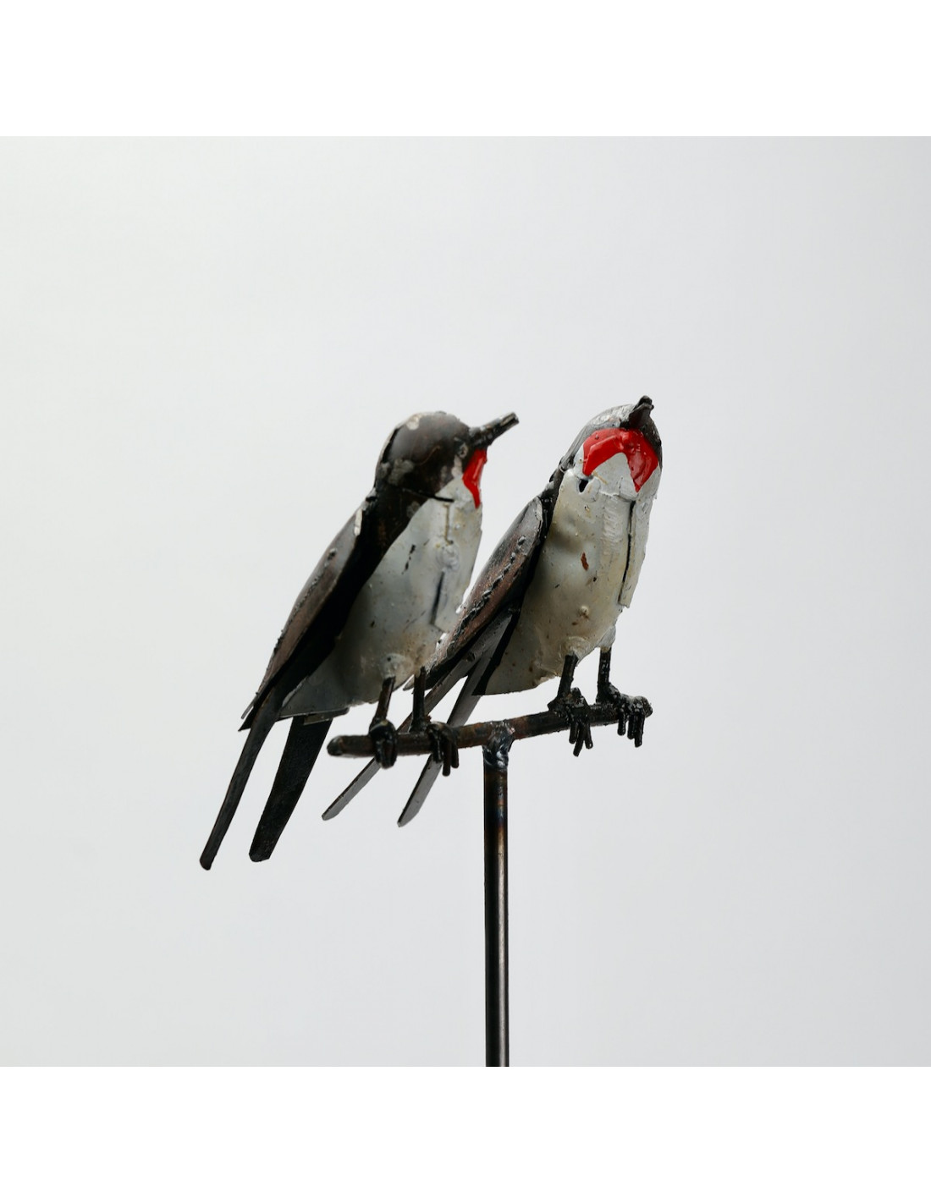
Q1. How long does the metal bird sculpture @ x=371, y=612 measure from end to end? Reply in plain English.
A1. The real-world length of the metal bird sculpture @ x=371, y=612 comes to approximately 18.0 cm.

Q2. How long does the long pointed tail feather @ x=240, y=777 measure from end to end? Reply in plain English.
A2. The real-world length of the long pointed tail feather @ x=240, y=777 comes to approximately 6.4 cm.

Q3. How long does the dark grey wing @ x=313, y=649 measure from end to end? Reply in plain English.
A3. The real-world length of the dark grey wing @ x=313, y=649 comes to approximately 14.0 cm.

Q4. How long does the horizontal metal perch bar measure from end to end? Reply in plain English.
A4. The real-world length of the horizontal metal perch bar comes to approximately 10.5 cm.

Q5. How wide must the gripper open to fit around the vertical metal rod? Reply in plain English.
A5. The real width of the vertical metal rod is roughly 0.7 cm.

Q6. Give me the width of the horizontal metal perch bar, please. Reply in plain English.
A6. The real-world width of the horizontal metal perch bar is close to 0.7 cm.

